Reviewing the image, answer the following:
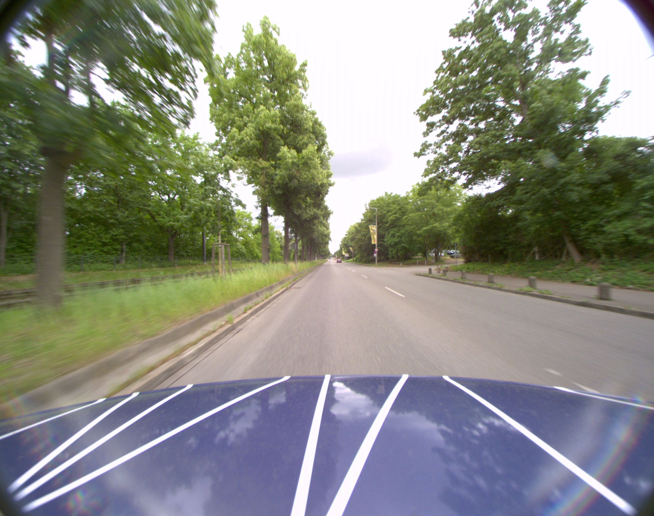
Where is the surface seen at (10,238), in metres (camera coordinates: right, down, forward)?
(-18.90, -1.29, 13.66)

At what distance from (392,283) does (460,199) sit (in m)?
26.3

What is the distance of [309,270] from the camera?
29.0m

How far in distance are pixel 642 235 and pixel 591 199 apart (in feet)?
9.09

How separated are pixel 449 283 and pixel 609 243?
724cm

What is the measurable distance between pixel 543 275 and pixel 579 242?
2.48 metres

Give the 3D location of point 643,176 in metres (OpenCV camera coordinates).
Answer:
(14.62, -3.90, 10.66)

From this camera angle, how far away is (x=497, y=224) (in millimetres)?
17716

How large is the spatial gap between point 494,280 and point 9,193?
28.3 meters

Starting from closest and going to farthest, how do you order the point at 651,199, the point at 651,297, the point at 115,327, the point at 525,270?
the point at 115,327 < the point at 651,297 < the point at 651,199 < the point at 525,270

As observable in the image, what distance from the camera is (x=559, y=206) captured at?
41.5 ft

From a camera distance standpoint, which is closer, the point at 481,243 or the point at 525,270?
the point at 525,270

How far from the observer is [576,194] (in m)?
11.6

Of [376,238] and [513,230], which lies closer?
[513,230]

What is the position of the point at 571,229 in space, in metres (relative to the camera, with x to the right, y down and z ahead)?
(14.13, -1.79, 13.37)

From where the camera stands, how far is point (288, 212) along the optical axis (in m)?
23.7

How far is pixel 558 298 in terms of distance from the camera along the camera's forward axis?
27.6ft

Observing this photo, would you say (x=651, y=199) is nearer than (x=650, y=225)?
No

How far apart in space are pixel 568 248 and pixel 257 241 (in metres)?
65.1

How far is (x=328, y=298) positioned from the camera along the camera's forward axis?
10085 mm

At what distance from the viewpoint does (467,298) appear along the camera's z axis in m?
9.32

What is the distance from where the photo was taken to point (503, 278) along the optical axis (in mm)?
15617

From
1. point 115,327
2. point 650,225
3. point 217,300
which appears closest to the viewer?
point 115,327
